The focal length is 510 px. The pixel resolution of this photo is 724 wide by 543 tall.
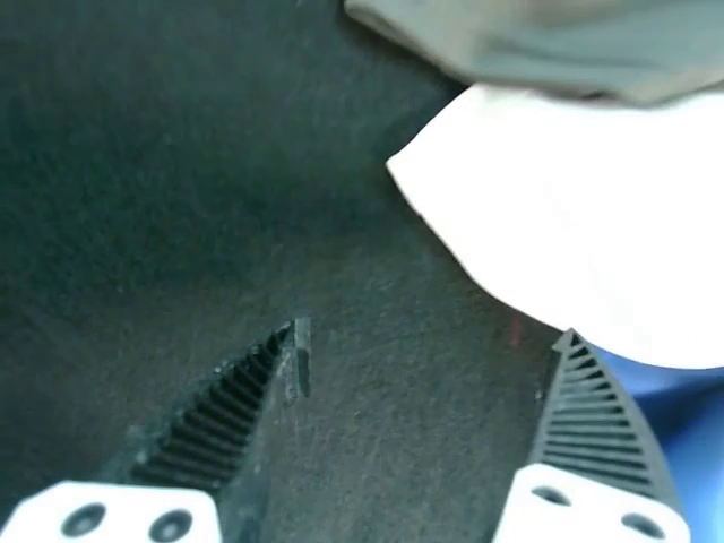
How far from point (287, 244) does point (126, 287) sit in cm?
6.1

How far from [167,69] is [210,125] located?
0.031m

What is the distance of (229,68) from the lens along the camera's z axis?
0.667 feet

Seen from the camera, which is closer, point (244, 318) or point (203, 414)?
point (203, 414)

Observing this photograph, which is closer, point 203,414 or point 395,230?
point 203,414

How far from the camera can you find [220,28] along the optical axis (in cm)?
20.7

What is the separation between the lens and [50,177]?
0.198 metres

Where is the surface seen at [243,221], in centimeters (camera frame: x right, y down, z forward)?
(-4.4, -1.9, 19.2)

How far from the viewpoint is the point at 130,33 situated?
0.209 metres

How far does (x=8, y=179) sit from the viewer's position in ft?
0.650

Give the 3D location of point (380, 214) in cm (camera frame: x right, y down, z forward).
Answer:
(0.7, -2.1, 19.1)

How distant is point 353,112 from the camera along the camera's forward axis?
0.649 ft

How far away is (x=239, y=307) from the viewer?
185 millimetres

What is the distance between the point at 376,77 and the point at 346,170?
0.040 metres

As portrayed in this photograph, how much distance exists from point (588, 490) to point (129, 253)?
0.170 meters

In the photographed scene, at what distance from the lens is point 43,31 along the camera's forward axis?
0.210m
